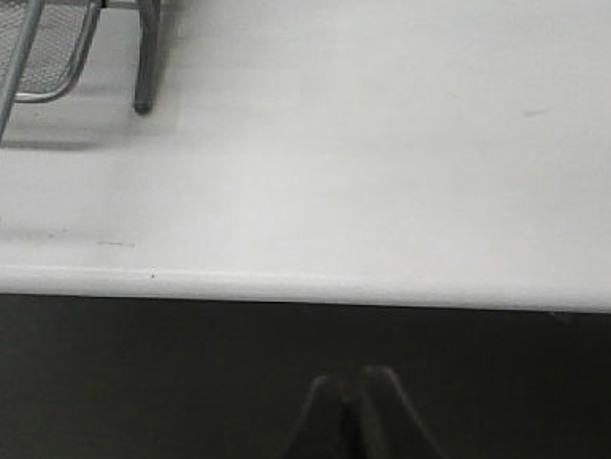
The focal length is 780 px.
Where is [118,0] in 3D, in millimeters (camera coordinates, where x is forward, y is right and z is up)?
(523, -123, 151)

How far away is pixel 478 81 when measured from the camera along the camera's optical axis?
491 mm

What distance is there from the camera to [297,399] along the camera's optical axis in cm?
116.9

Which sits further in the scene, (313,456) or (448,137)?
(448,137)

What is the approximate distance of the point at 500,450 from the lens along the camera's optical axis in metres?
1.12

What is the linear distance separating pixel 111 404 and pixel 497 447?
568mm

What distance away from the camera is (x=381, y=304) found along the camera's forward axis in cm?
43.2

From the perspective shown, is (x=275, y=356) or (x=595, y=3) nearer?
(x=595, y=3)

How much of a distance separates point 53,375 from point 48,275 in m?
0.83

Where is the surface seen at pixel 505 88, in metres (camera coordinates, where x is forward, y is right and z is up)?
(0.487, 0.126, 0.089)

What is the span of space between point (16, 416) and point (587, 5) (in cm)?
99.7

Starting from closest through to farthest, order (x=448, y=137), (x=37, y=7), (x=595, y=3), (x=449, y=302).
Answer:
(x=37, y=7) → (x=449, y=302) → (x=448, y=137) → (x=595, y=3)

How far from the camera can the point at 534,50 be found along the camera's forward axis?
0.50 m

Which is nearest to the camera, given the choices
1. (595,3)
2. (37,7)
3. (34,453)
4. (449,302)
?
(37,7)

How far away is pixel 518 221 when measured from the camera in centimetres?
44.2

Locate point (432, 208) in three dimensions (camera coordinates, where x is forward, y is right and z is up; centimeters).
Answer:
(44.7, 7.3, 1.2)

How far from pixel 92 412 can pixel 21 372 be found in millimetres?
130

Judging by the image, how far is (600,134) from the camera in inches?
18.45

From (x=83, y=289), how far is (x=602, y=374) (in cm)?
93.9

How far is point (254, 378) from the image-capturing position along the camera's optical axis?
3.882 ft

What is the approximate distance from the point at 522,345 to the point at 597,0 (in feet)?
2.49

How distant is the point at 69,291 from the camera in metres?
0.44

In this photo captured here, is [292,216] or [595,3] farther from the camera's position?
[595,3]
